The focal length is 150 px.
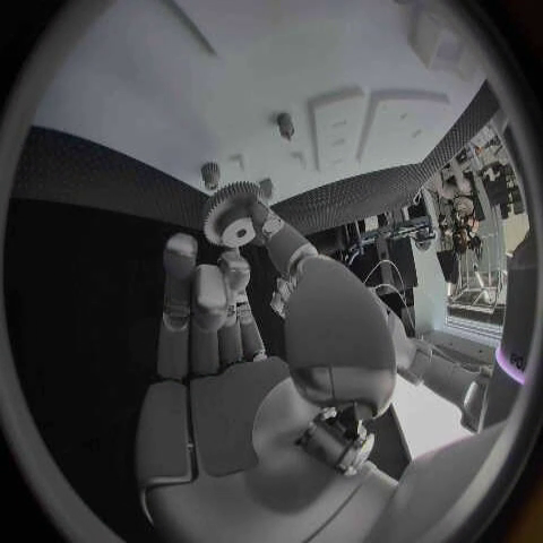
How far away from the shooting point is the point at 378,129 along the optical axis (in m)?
0.12

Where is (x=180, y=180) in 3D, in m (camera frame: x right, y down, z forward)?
(-0.110, -0.093, 0.162)

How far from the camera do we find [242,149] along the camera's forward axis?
0.15 m

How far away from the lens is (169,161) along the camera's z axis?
0.411 feet

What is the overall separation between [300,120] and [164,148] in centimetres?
13.4

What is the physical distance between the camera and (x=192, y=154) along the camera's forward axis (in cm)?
13.0

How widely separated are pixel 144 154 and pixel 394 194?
534mm

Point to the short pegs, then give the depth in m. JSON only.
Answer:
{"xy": [285, 123], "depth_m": 0.111}

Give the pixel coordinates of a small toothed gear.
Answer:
(234, 214)

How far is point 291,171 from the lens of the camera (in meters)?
0.20

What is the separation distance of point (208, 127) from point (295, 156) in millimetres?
111

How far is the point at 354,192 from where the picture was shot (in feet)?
1.00

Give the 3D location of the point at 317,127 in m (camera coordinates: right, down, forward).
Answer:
(0.050, -0.115, 0.122)

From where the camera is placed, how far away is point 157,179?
0.14 meters

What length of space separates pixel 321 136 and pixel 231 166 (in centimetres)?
10.9

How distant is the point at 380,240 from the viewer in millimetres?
885

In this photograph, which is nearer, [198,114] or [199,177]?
[198,114]

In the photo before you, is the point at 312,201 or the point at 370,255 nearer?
the point at 312,201

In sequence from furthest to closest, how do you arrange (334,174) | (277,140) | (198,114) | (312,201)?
(312,201) > (334,174) > (277,140) > (198,114)
